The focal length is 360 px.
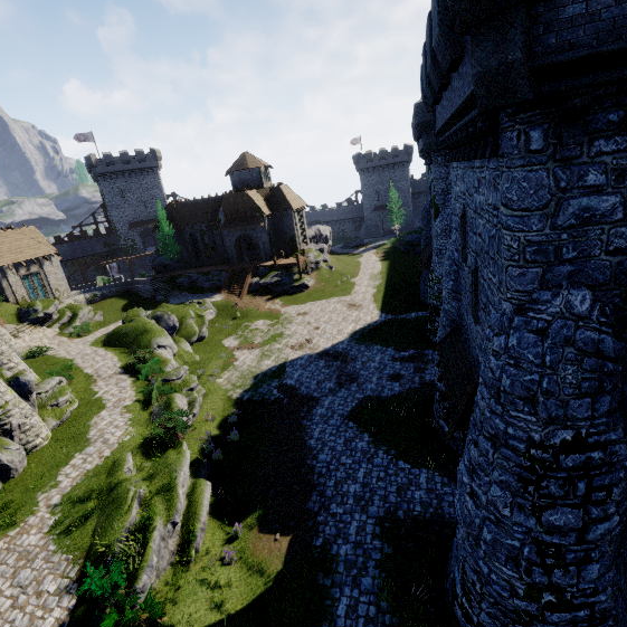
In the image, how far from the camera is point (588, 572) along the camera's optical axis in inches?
327

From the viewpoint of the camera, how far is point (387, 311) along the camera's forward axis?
35.2 m

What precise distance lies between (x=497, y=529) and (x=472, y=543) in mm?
1381

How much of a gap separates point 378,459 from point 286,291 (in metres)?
28.1

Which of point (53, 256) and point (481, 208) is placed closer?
point (481, 208)

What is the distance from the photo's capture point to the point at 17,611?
11.5 metres

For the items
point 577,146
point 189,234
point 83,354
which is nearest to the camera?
point 577,146

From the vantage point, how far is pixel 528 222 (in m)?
6.91

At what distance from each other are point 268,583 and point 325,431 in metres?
7.97

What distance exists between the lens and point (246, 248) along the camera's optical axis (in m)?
56.2

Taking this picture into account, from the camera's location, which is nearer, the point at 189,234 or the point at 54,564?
the point at 54,564

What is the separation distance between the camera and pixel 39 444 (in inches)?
731

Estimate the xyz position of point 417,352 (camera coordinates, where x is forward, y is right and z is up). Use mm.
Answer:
(26986, 7817, -2867)

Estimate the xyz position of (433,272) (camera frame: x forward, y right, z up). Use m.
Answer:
(27.01, 9.07, 3.20)

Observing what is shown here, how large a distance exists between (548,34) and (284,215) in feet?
142

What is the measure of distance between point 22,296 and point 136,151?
35505 mm

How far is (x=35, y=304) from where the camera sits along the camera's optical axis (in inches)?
1338

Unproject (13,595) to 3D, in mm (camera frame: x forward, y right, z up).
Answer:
(11896, -9692, -9083)

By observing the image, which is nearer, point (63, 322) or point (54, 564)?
point (54, 564)

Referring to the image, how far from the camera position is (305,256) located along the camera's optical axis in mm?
45858

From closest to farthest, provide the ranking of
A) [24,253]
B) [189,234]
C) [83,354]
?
[83,354] < [24,253] < [189,234]

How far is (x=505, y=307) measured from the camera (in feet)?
26.0

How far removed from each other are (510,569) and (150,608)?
10.2 meters
